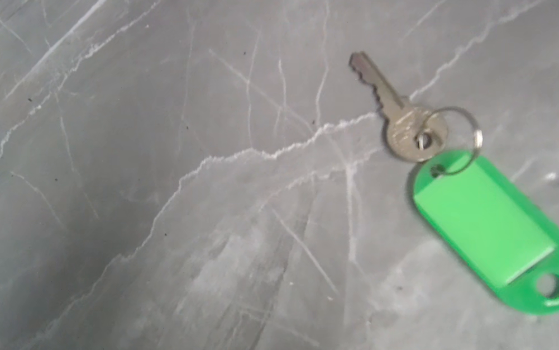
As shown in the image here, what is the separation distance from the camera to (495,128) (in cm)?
12.0

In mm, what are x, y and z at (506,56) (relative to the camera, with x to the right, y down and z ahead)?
(64, -31, 124)

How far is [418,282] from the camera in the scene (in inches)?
4.54

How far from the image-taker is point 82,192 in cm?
14.9

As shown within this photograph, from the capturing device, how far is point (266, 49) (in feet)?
0.466

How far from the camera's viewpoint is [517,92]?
0.121 m

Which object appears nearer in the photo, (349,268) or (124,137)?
(349,268)

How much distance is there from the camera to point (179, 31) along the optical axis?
15.3 cm

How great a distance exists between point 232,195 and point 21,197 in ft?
0.337

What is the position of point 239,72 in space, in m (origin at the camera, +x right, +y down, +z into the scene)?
(-0.016, -0.035, 0.143)

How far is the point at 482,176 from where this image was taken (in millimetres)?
116

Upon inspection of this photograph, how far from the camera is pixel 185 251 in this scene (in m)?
0.133

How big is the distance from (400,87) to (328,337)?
7.7 centimetres

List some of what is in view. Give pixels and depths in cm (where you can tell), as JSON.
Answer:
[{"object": "small split ring", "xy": [464, 131]}, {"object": "key", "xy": [415, 131], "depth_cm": 12.3}, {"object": "bright green tag", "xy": [487, 225], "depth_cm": 11.3}]

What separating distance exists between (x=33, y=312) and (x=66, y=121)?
79mm

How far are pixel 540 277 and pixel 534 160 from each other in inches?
1.17

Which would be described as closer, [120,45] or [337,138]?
[337,138]

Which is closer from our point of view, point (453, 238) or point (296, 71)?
point (453, 238)
